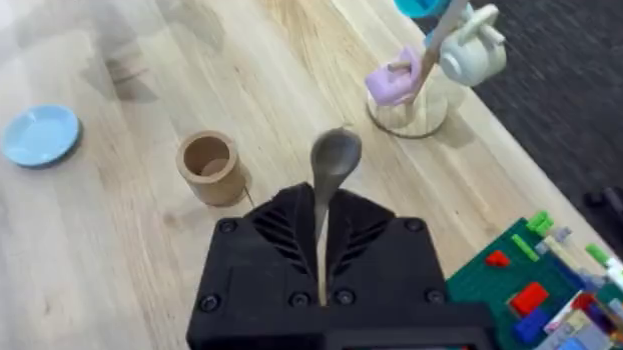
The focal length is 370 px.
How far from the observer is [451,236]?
387 millimetres

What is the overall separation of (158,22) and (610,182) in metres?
1.55

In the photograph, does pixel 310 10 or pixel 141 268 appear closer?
pixel 141 268

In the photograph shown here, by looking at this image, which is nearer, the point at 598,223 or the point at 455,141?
the point at 455,141

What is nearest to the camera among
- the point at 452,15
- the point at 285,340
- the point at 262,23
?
the point at 285,340

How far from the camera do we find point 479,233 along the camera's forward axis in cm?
39.0

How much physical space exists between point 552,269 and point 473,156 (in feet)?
0.47

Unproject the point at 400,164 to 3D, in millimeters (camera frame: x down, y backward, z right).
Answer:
(-12, -423, 103)

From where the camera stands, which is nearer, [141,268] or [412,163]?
[141,268]

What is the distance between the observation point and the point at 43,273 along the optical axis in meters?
0.36

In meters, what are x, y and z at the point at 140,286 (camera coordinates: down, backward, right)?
(0.108, -0.358, -0.165)

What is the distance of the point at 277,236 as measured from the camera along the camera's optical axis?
0.466ft

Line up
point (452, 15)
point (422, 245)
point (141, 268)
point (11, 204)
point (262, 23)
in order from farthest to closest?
point (262, 23), point (11, 204), point (141, 268), point (452, 15), point (422, 245)

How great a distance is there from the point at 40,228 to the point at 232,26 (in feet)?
1.10

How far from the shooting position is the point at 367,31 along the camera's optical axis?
512 mm

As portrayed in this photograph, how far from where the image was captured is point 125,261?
1.207 feet

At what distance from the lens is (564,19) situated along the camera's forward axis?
65.83 inches

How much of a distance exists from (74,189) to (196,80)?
0.613 feet

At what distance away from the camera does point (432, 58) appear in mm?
363

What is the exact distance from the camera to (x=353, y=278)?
0.12m

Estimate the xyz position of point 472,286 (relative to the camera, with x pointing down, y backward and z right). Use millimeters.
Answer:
(111, -362, 159)

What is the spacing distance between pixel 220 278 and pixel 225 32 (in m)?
0.46

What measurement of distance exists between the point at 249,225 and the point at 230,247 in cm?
1.4
